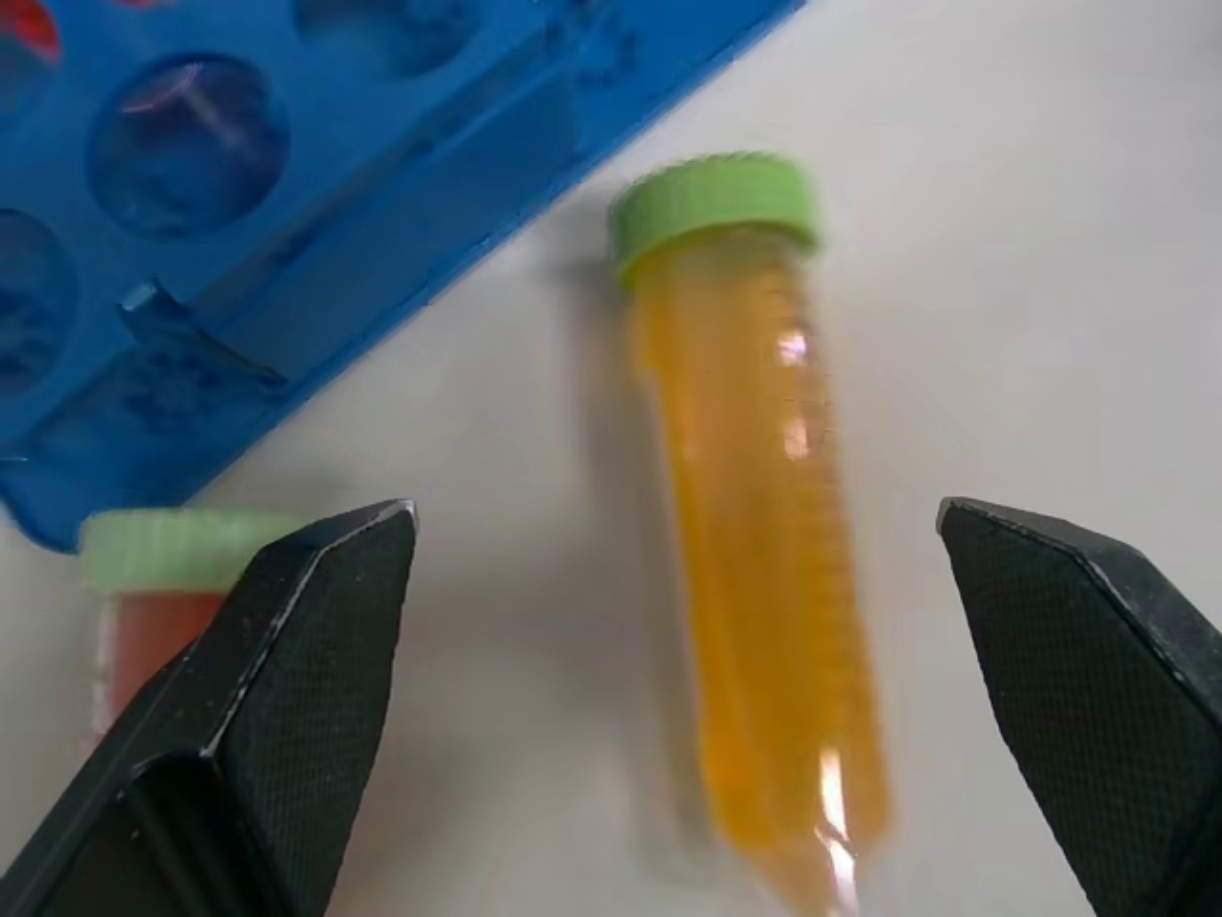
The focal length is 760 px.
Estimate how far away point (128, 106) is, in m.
0.119
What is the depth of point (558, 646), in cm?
13.4
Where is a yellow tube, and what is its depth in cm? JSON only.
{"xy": [728, 348], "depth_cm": 12.5}
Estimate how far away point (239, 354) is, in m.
0.127
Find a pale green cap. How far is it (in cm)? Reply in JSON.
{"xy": [760, 190], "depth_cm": 12.4}
